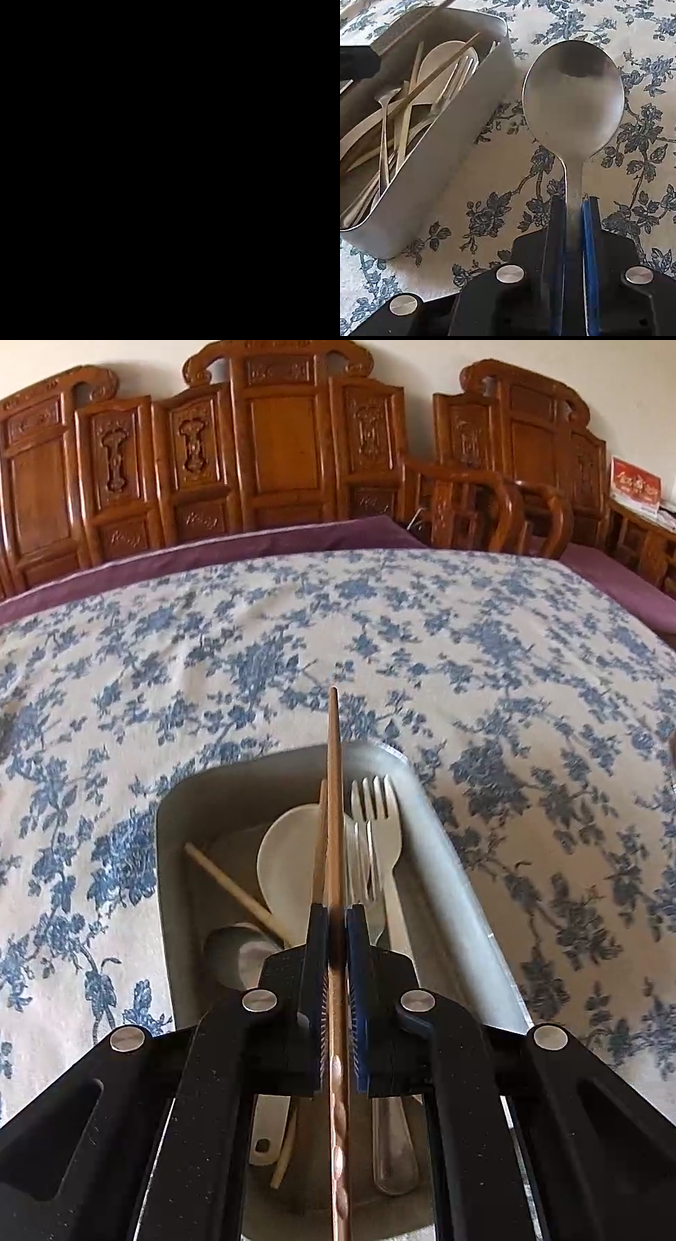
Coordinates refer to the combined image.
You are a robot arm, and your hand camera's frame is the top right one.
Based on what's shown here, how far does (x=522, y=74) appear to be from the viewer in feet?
0.991

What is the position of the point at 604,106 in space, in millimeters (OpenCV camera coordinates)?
(39, -25, 135)

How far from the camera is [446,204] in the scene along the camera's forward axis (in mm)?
247

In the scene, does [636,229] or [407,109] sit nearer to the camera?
[636,229]

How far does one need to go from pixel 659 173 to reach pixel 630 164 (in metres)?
0.023

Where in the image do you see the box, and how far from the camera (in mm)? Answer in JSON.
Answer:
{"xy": [411, 191], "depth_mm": 217}

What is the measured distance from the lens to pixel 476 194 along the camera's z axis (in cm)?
24.7

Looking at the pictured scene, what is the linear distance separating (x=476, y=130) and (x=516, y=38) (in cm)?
12.6

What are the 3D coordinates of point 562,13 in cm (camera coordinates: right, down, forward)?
(5.7, -16.8, 34.2)

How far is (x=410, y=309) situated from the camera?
0.075 metres

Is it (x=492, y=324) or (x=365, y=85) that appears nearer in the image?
(x=492, y=324)

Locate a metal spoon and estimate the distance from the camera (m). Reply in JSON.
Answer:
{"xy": [574, 97], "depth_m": 0.137}

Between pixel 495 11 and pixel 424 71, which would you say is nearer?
pixel 424 71

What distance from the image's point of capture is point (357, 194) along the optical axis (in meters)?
0.264

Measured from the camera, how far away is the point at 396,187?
0.202 metres

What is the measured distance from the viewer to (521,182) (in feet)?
0.807

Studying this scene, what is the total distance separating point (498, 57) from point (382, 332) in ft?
0.735

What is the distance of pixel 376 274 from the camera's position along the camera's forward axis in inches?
8.97

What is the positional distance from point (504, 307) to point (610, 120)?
89 millimetres
